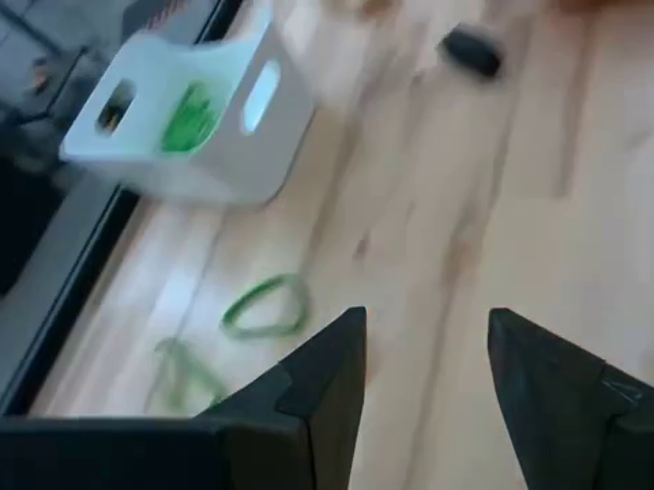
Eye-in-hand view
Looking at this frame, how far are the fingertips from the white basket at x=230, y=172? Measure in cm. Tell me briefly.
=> Around 25.6 centimeters, I'd say.
